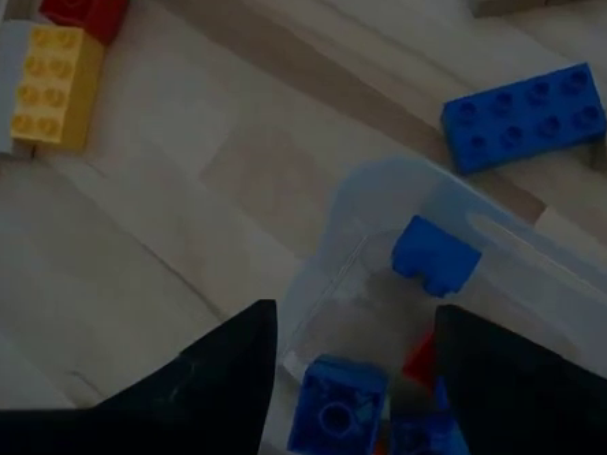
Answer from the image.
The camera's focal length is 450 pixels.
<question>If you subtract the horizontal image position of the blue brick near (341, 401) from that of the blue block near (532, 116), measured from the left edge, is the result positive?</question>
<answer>Yes</answer>
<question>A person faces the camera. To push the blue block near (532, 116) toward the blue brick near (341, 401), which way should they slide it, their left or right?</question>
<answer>Right</answer>
